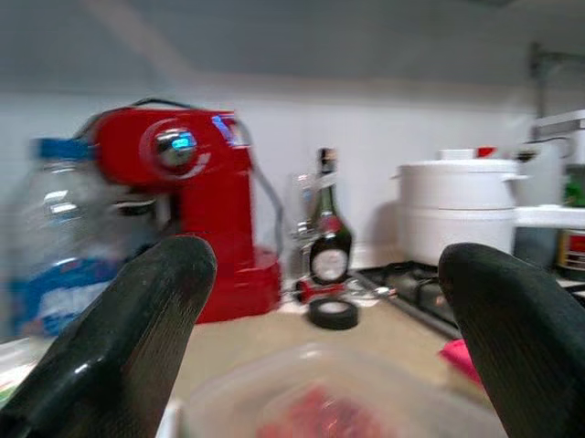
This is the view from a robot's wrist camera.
What's the distance to the spot at pixel [271, 273] from the camera position?
A: 0.325 meters
B: 0.532 meters
B: 0.532 meters
How much distance separates the camera from the spot at pixel [410, 176]?
A: 0.917 meters
B: 0.618 meters
B: 0.618 meters
Where along the depth axis is the spot at pixel [481, 204], counting from the camera?
A: 0.188 meters
B: 0.326 meters
C: 0.108 meters
D: 0.565 meters
D: 0.565 meters
how far away is the spot at pixel [419, 213] from the camera in this shot
A: 0.965 meters
B: 0.605 meters
B: 0.605 meters
distance camera the spot at pixel [569, 125]
A: 0.258 meters
B: 0.455 meters
C: 1.416 meters
D: 0.803 meters
D: 0.803 meters
How much distance lies between the spot at pixel [164, 285] and the spot at pixel [475, 292], point to point?
A: 0.066 meters
B: 0.132 meters
A: 0.066 meters
